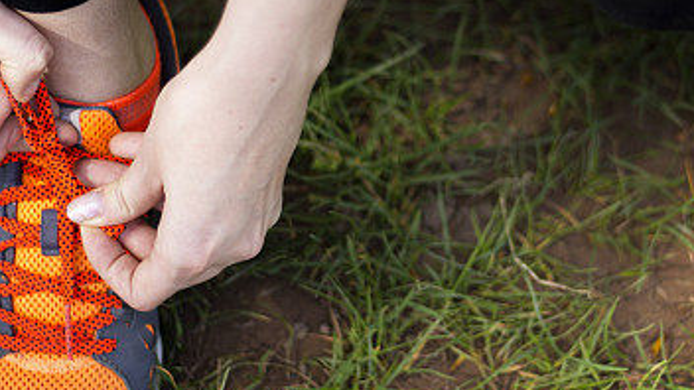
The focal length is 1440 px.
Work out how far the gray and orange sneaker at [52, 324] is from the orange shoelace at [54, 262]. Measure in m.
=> About 0.027 m
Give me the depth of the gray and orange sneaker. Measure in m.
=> About 0.641 m
